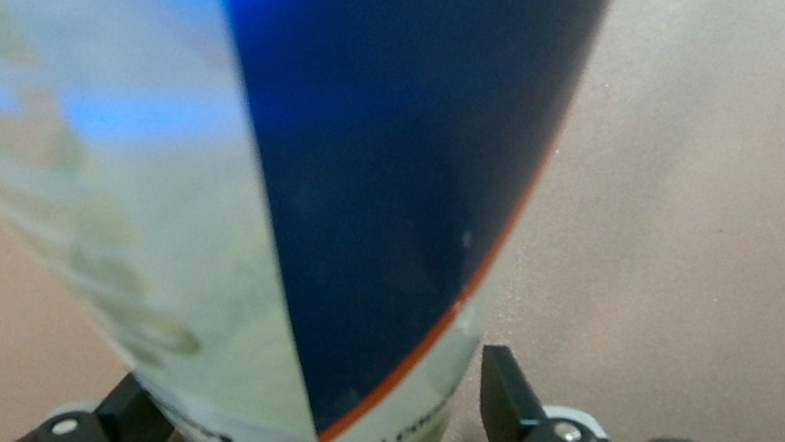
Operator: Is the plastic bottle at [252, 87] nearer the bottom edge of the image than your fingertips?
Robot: No.
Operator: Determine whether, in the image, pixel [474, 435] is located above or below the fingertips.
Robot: Below.
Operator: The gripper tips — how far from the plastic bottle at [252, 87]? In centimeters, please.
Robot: 10.6 cm.
